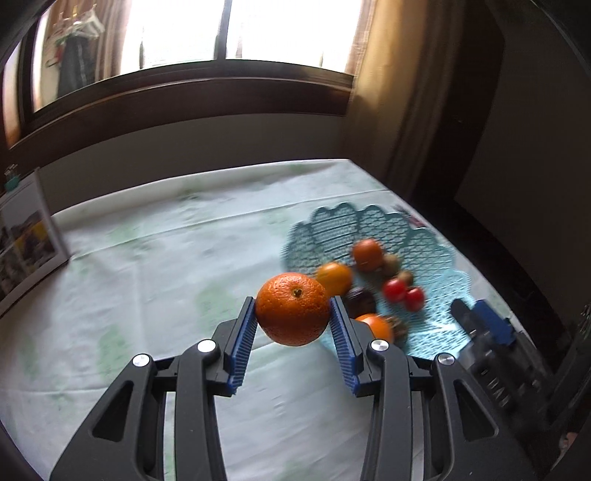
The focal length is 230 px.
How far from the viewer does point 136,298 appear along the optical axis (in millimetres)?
201

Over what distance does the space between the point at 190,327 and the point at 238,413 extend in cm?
9.3

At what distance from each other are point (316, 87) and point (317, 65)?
0.17 metres

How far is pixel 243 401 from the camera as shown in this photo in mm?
153

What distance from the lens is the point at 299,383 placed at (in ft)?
0.56

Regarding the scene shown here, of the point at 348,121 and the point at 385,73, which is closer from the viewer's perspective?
the point at 385,73

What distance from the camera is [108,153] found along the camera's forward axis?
43.1cm

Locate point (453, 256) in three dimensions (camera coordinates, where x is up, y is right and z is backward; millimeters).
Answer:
(-14, 200, -233)

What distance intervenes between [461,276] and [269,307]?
23.6cm

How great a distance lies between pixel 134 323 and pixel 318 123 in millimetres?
788

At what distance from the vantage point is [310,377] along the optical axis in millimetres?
176

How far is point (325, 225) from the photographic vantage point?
0.876 feet

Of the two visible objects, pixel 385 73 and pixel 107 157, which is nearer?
pixel 107 157

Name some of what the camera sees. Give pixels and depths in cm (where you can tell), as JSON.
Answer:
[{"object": "photo calendar", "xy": [26, 244]}, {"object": "blue lattice basket", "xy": [436, 252], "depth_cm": 25.3}]

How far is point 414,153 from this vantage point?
813mm

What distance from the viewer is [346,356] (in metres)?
0.08

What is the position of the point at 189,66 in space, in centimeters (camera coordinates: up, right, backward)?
(54.3, -31.5, -47.7)

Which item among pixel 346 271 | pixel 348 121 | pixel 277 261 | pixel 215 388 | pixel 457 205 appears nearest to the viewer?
pixel 215 388
